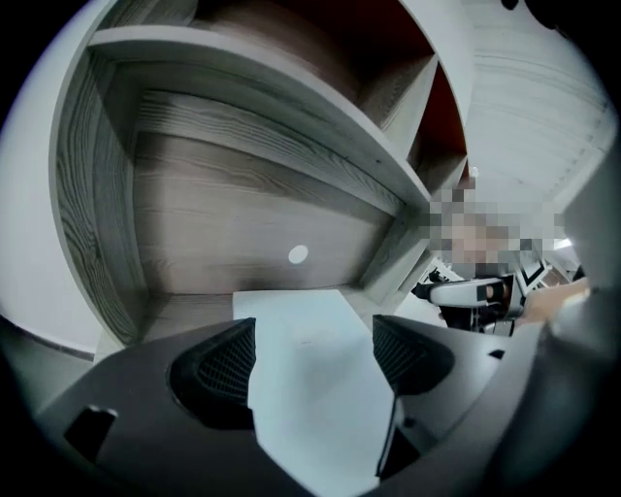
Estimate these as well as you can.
1. Depth of the board seen at column 310, row 373 from the viewer? Roughly is fine. Tell me briefly.
That's 161 millimetres.
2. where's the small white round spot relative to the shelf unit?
It's on the back panel of the shelf compartment.
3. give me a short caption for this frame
A wrist camera view of a gripper with a flat white item between its fingers in front of a wood-grain shelf unit.
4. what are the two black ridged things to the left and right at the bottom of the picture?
They're the gripper's fingers.
